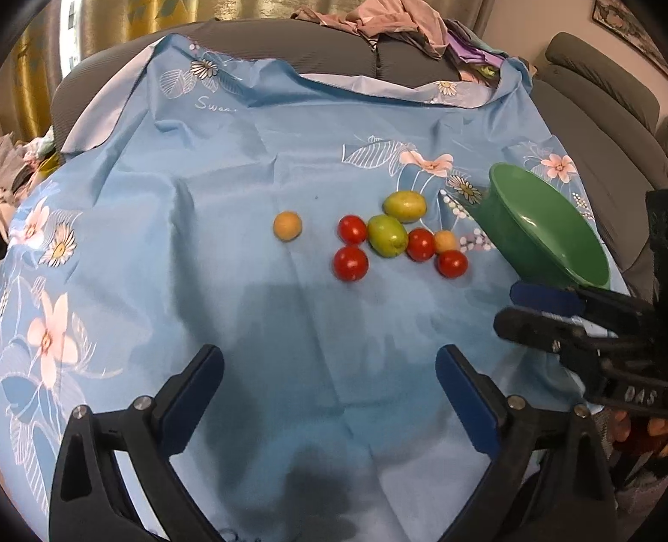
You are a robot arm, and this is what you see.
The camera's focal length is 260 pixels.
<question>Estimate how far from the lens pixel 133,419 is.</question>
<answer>0.052 m</answer>
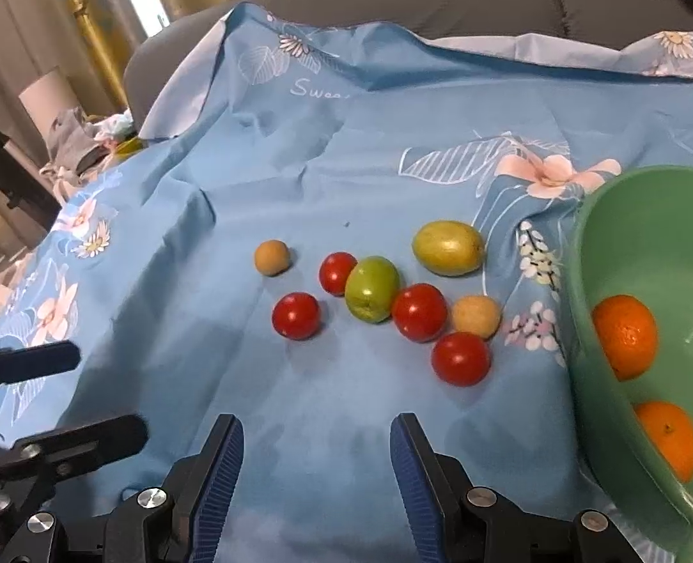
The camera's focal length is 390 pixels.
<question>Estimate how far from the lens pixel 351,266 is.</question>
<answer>0.250 m</answer>
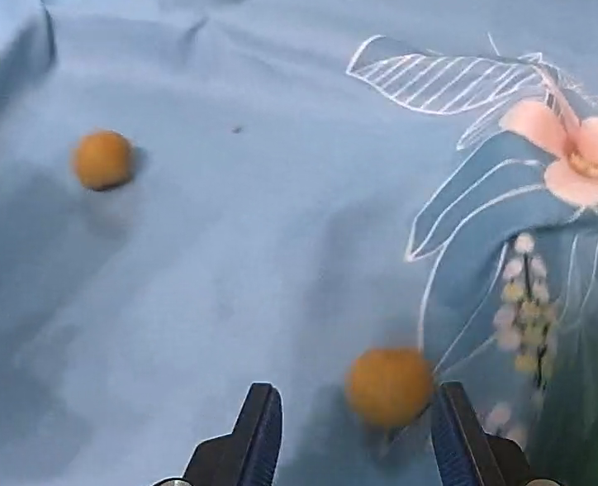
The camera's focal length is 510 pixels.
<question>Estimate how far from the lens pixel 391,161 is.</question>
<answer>0.222 m</answer>
